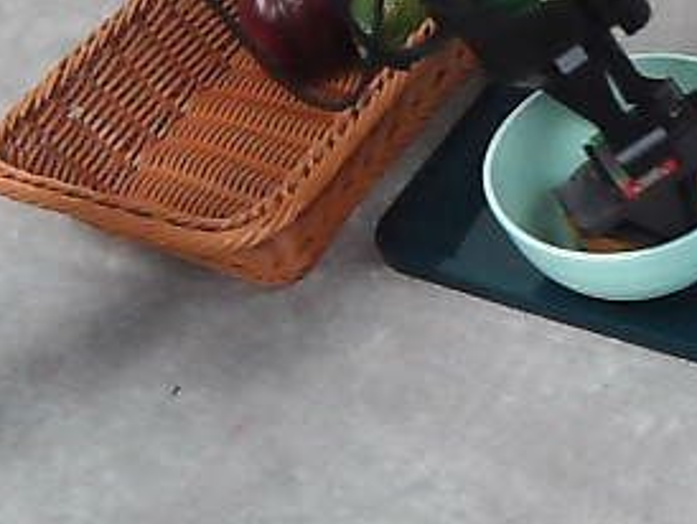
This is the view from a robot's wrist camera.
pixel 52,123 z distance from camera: 24.3 in.
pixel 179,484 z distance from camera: 19.4 in.
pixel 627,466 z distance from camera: 16.8 in.
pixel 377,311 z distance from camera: 20.8 in.
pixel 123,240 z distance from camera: 24.4 in.
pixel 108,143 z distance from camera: 25.1 in.
